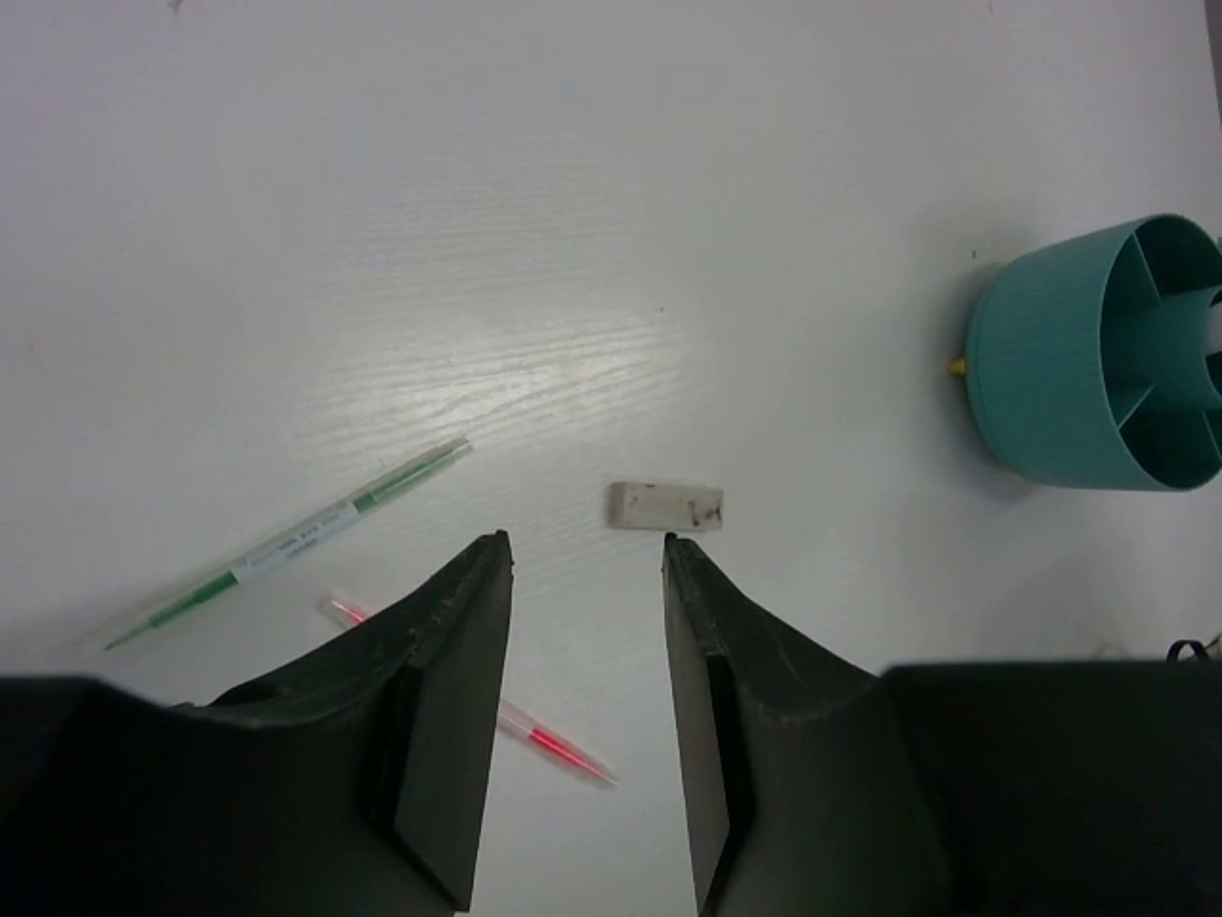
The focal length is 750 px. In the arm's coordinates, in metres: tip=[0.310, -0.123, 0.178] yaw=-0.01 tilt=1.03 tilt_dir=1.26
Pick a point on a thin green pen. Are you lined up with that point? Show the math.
Thin green pen: pixel (401, 478)
Going straight down, the gripper lands at: (412, 541)
Gap right in the picture ≈ -0.004 m
Gap up in the picture ≈ 0.025 m
Picture right, in the arm's axes = (cos(yaw), sin(yaw)) = (cos(-0.01), sin(-0.01)) = (1.000, -0.010)
Picture up, in the arm's axes = (-sin(yaw), cos(yaw)) = (0.010, 1.000)
Move = gap right × picture right + gap up × picture up = -0.004 × (1.000, -0.010) + 0.025 × (0.010, 1.000) = (-0.004, 0.025) m
Goal = tip + move = (0.310, -0.123) + (-0.004, 0.025) = (0.306, -0.098) m
Length of the move = √((-0.004)² + 0.025²) = 0.025 m
Lined up (within 0.02 m)? 0.025 ≥ 0.02, so no
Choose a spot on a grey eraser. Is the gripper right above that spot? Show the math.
Grey eraser: pixel (663, 507)
Going straight down, the gripper lands at: (412, 541)
Gap right in the picture ≈ 0.113 m
Gap up in the picture ≈ 0.014 m
Picture right, in the arm's axes = (cos(yaw), sin(yaw)) = (cos(-0.01), sin(-0.01)) = (1.000, -0.010)
Picture up, in the arm's axes = (-sin(yaw), cos(yaw)) = (0.010, 1.000)
Move = gap right × picture right + gap up × picture up = 0.113 × (1.000, -0.010) + 0.014 × (0.010, 1.000) = (0.113, 0.013) m
Goal = tip + move = (0.310, -0.123) + (0.113, 0.013) = (0.423, -0.110) m
Length of the move = √(0.113² + 0.013²) = 0.114 m
Lined up (within 0.02 m)? 0.114 ≥ 0.02, so no
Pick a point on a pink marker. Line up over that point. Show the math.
Pink marker: pixel (562, 753)
Going straight down, the gripper lands at: (412, 541)
Gap right in the picture ≈ 0.067 m
Gap up in the picture ≈ -0.093 m
Picture right, in the arm's axes = (cos(yaw), sin(yaw)) = (cos(-0.01), sin(-0.01)) = (1.000, -0.010)
Picture up, in the arm's axes = (-sin(yaw), cos(yaw)) = (0.010, 1.000)
Move = gap right × picture right + gap up × picture up = 0.067 × (1.000, -0.010) + (-0.093) × (0.010, 1.000) = (0.066, -0.094) m
Goal = tip + move = (0.310, -0.123) + (0.066, -0.094) = (0.376, -0.217) m
Length of the move = √(0.066² + (-0.094)²) = 0.115 m
Lined up to begin with (within 0.02 m)? 0.115 ≥ 0.02, so no
